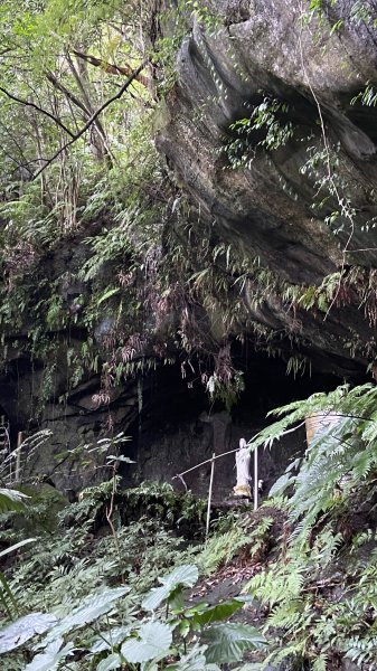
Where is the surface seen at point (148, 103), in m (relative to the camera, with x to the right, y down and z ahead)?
(-0.50, -2.87, 7.62)

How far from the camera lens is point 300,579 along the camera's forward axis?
326 cm

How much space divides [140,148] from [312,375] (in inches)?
168

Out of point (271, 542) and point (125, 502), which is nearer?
point (271, 542)

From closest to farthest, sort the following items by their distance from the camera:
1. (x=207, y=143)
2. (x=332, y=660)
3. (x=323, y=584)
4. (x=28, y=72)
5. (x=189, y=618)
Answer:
(x=189, y=618) → (x=332, y=660) → (x=323, y=584) → (x=207, y=143) → (x=28, y=72)

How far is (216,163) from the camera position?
590 cm

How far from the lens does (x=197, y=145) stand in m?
6.09

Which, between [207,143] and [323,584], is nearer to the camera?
[323,584]

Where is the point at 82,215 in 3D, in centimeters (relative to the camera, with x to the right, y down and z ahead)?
(-176, -200, 1023)

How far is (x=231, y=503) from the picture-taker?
714 centimetres

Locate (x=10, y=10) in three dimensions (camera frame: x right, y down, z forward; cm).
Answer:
(-248, -453, 859)

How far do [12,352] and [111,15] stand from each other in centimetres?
612

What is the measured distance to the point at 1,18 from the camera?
8492mm

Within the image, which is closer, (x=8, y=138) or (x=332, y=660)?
(x=332, y=660)

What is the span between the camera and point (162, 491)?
6.51 meters

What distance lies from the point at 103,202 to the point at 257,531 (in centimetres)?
682

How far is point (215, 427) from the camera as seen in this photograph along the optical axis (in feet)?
35.2

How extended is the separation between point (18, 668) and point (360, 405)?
8.13ft

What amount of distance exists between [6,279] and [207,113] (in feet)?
19.8

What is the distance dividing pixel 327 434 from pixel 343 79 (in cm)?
229

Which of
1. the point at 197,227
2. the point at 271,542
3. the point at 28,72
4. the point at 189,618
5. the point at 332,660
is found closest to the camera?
the point at 189,618

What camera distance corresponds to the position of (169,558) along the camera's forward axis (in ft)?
16.3

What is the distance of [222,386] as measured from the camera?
357 inches
